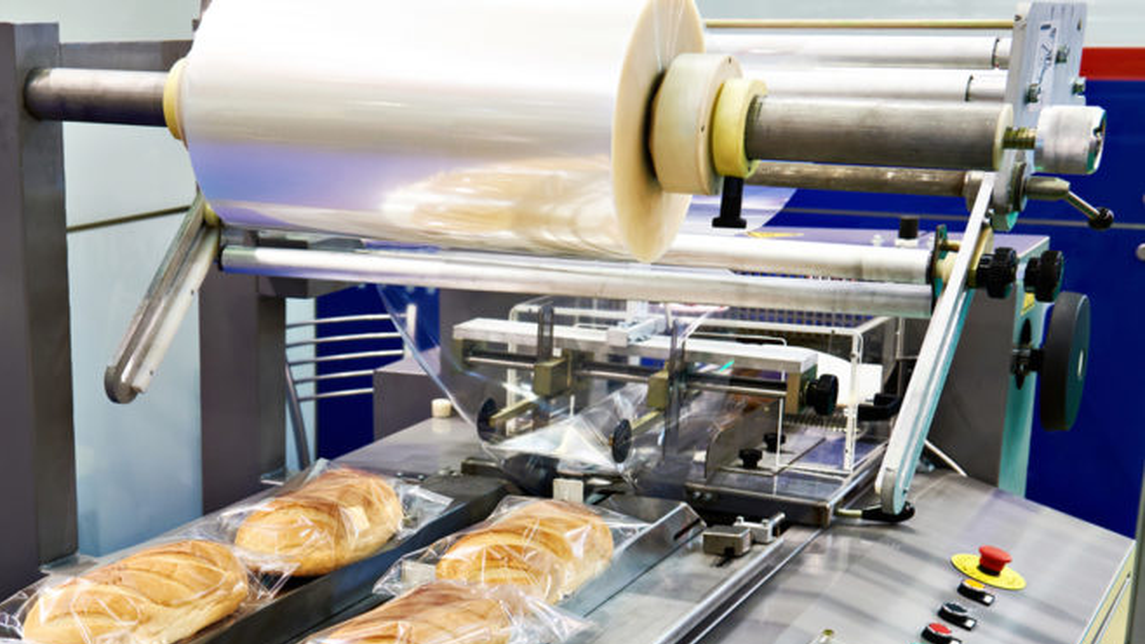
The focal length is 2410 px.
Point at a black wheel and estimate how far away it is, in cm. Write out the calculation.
Location: (1064, 361)
Edge pixels: (1055, 430), (1074, 295)
Span in the image = sqrt((1074 - 1055)**2 + (430 - 295)**2) = 136 px
Real span ~ 15.1 cm
Distance = focal length * real span / span in the image = 2410 * 15.1 / 136 = 267.6 cm
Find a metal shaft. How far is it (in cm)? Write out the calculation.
Location: (582, 277)
Edge pixels: (221, 256), (931, 303)
Span in the image = sqrt((931 - 221)**2 + (303 - 256)**2) = 712 px
Real span ~ 63.9 cm
Distance = focal length * real span / span in the image = 2410 * 63.9 / 712 = 216.3 cm
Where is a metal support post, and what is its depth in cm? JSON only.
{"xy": [13, 305], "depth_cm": 212.7}
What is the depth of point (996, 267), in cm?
203.4
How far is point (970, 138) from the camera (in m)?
1.622
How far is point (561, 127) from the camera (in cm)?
160.9
